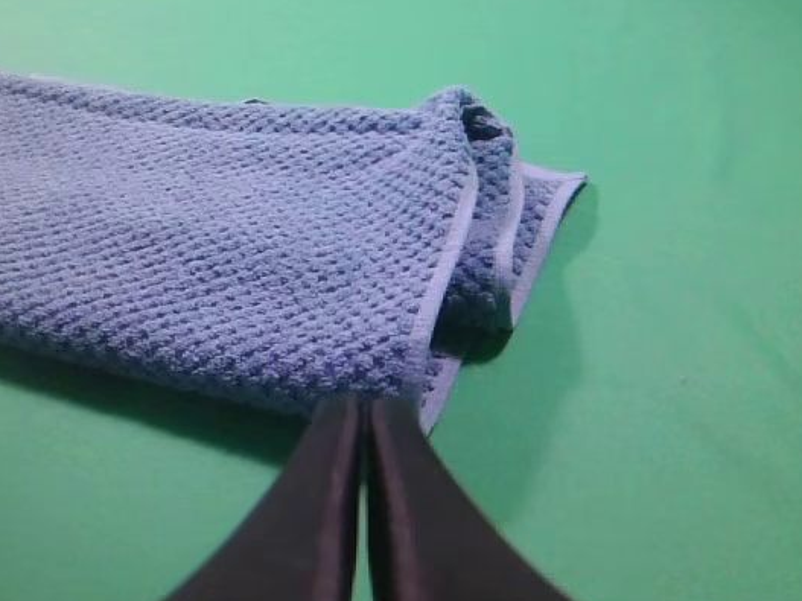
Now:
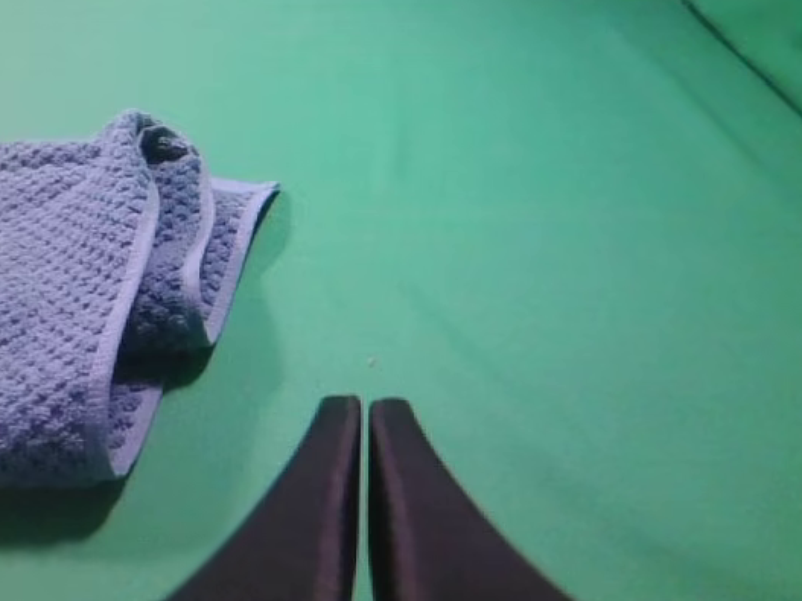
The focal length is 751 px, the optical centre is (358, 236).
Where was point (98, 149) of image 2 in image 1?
[419, 121]
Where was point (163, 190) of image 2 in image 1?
[476, 168]
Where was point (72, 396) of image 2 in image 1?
[393, 351]
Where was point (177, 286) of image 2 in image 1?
[490, 265]
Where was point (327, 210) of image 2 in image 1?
[638, 211]
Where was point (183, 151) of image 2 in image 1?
[498, 131]
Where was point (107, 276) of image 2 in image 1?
[427, 243]
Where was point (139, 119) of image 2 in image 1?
[462, 96]
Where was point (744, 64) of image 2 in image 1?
out of view
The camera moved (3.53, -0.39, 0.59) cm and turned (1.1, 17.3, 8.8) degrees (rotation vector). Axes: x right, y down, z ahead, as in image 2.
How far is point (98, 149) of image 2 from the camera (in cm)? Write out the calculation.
Same point in image 1: (419, 121)
Lens distortion: small
Corrected for the turn = (419, 121) rotated by (-1.1, -17.3, -8.8) degrees = (172, 143)
Shift in x = 172 − 98 = 74 px
Pixels from centre = 172 − 358 = -186 px
Depth = (focal length × move right − pixels from centre × move ahead) ÷ shift = (751 × 3.53 − (-186) × 0.59) ÷ 74 = (2651.03 − (-109.74)) ÷ 74 = 2760.77 ÷ 74 = 37.3 cm
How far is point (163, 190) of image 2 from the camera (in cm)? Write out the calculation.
Same point in image 1: (476, 168)
Lens distortion: small
Corrected for the turn = (476, 168) rotated by (-1.1, -17.3, -8.8) degrees = (238, 183)
Shift in x = 238 − 163 = 75 px
Pixels from centre = 238 − 358 = -120 px
Depth = (focal length × move right − pixels from centre × move ahead) ÷ shift = (751 × 3.53 − (-120) × 0.59) ÷ 75 = (2651.03 − (-70.8)) ÷ 75 = 2721.83 ÷ 75 = 36.3 cm
